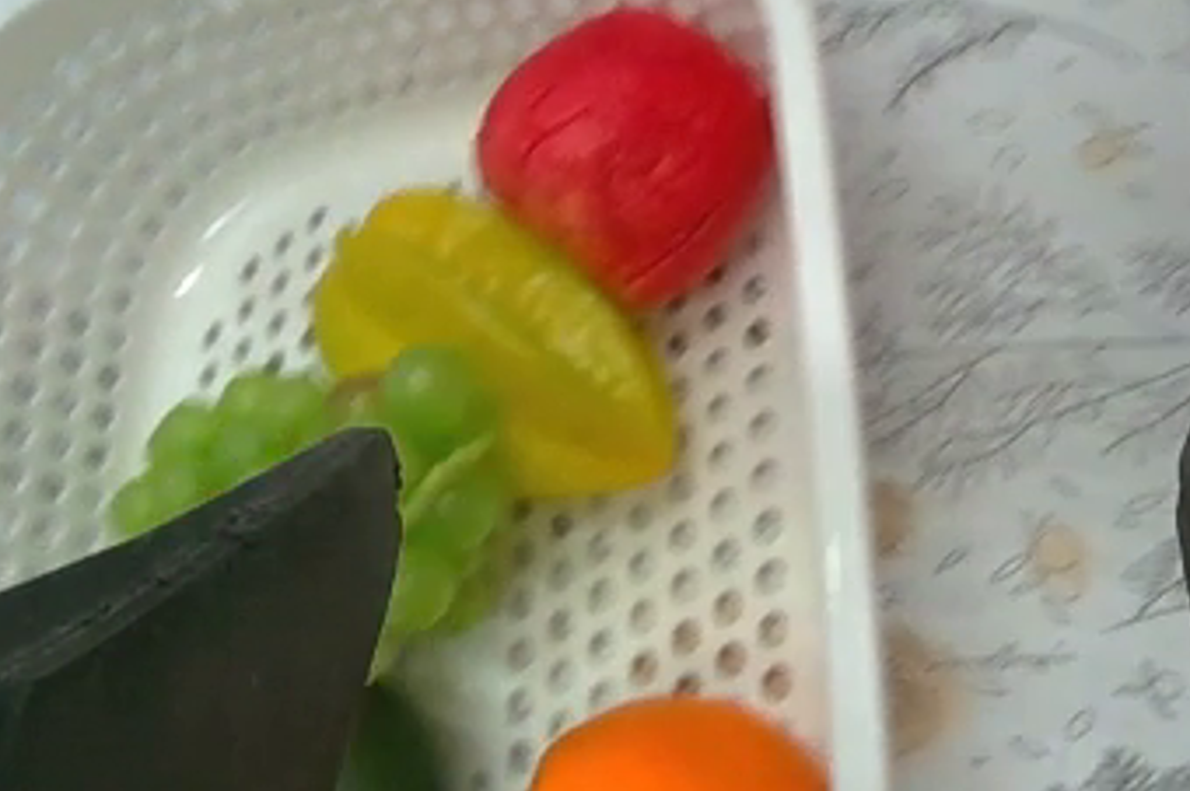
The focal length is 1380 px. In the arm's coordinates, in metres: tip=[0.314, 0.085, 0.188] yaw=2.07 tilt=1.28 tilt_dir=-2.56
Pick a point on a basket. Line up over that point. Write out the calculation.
Basket: at (117, 176)
Where the gripper would land: (1011, 659)
Gap right in the picture ≈ -0.214 m
Gap up in the picture ≈ 0.120 m
Picture right, in the arm's axes = (cos(yaw), sin(yaw)) = (cos(2.07), sin(2.07)) = (-0.479, 0.878)
Picture up, in the arm's axes = (-sin(yaw), cos(yaw)) = (-0.878, -0.479)
Move = gap right · picture right + gap up · picture up = -0.214 · (-0.479, 0.878) + 0.120 · (-0.878, -0.479) = (-0.003, -0.245) m
Target = tip + move = (0.314, 0.085) + (-0.003, -0.245) = (0.311, -0.160) m
Distance to move = √((-0.003)² + (-0.245)²) = 0.245 m
Already lined up (within 0.02 m)? 0.245 ≥ 0.02, so no
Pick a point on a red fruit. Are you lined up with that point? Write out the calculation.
Red fruit: at (631, 134)
Where the gripper would land: (1011, 659)
Gap right in the picture ≈ -0.066 m
Gap up in the picture ≈ 0.104 m
Picture right, in the arm's axes = (cos(yaw), sin(yaw)) = (cos(2.07), sin(2.07)) = (-0.479, 0.878)
Picture up, in the arm's axes = (-sin(yaw), cos(yaw)) = (-0.878, -0.479)
Move = gap right · picture right + gap up · picture up = -0.066 · (-0.479, 0.878) + 0.104 · (-0.878, -0.479) = (-0.060, -0.108) m
Target = tip + move = (0.314, 0.085) + (-0.060, -0.108) = (0.254, -0.023) m
Distance to move = √((-0.060)² + (-0.108)²) = 0.124 m
Lined up (within 0.02 m)? 0.124 ≥ 0.02, so no
